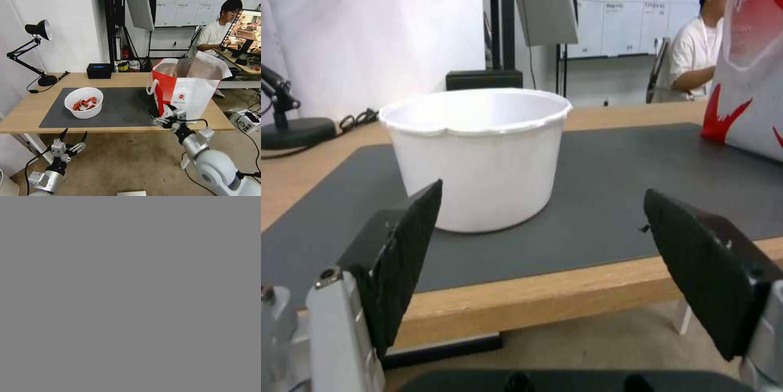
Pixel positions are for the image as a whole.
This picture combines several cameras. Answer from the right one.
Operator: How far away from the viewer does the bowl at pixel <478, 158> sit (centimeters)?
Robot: 25.0
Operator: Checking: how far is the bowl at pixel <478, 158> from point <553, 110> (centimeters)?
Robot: 15.6
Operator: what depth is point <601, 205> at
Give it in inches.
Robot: 13.4
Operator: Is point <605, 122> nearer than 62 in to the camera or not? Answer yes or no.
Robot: Yes
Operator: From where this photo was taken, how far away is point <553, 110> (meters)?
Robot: 0.365
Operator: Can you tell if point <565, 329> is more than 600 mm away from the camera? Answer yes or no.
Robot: Yes
